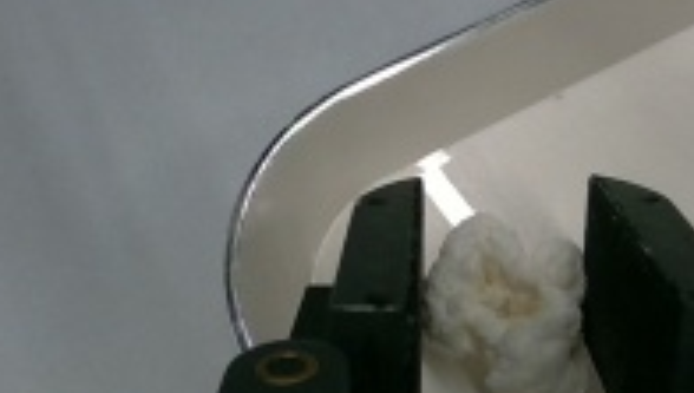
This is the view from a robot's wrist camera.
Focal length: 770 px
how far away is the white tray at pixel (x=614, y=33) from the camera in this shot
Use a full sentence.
The camera sees the white tray at pixel (x=614, y=33) at a depth of 12.6 cm.
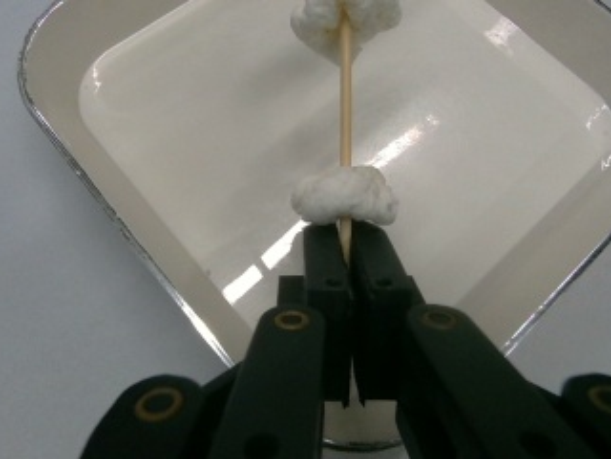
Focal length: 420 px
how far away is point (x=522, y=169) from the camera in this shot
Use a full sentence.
The camera sees point (x=522, y=169) at a depth of 12.8 cm.
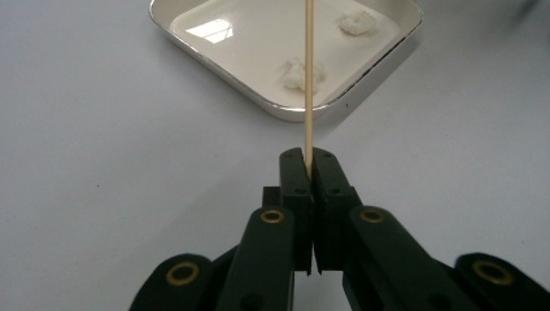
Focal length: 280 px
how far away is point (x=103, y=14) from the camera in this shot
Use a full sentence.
The camera sees point (x=103, y=14) at a depth of 21.1 cm.
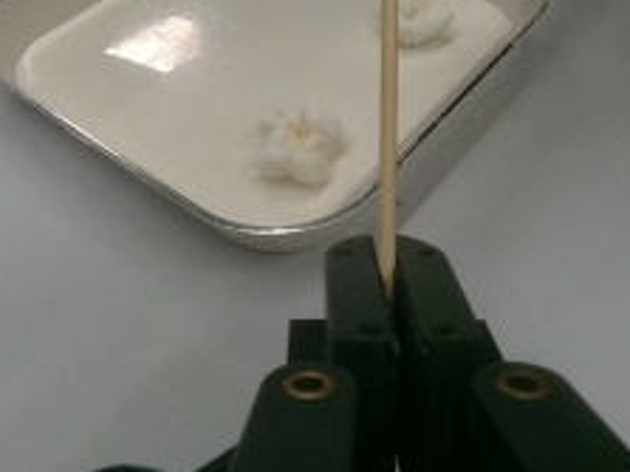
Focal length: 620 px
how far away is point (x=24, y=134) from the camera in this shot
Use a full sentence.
The camera sees point (x=24, y=134) at a depth of 19.4 cm.
